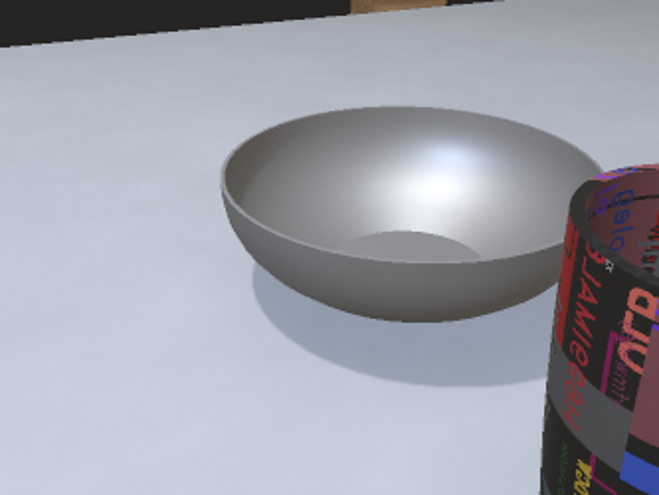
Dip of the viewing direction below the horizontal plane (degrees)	29
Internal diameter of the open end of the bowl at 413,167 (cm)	16.4
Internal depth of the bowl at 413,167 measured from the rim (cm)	5.2
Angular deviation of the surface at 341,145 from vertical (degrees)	23
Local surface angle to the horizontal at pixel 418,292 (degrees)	76
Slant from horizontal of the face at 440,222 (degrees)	27
